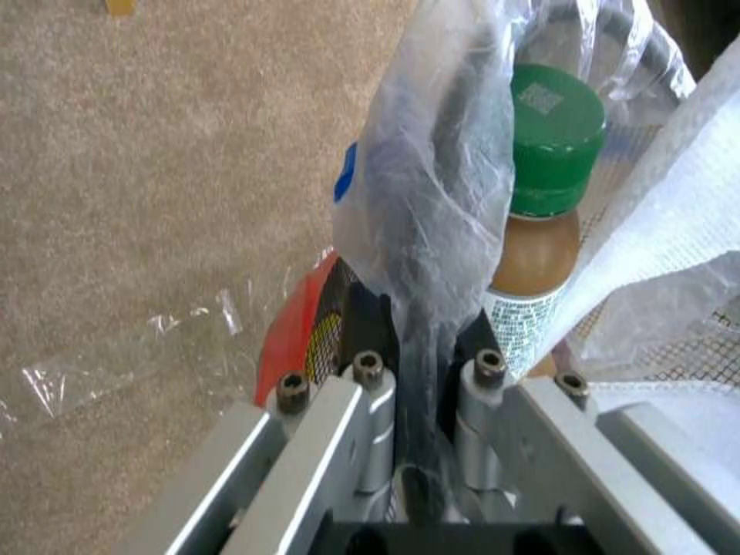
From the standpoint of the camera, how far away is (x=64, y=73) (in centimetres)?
40.9

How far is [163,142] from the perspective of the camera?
44.8 centimetres

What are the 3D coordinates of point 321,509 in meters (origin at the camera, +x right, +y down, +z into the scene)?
(-0.009, 0.031, 0.068)

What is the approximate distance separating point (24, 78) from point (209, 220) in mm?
206

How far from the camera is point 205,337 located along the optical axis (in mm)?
443

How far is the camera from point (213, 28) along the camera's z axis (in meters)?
0.50

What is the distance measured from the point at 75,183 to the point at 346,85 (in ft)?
1.22

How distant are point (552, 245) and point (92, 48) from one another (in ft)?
1.68

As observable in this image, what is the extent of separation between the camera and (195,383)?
1.416 feet

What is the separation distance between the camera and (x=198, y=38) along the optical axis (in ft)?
1.60

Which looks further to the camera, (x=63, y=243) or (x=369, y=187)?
(x=63, y=243)

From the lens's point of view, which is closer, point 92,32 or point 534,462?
point 534,462

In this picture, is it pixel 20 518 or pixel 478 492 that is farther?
pixel 20 518

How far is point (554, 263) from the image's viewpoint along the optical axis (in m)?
0.15

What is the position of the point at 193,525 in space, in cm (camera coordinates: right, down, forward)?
(-2.9, 3.1, 6.3)

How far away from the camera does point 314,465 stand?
0.227ft

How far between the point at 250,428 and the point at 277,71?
531 mm
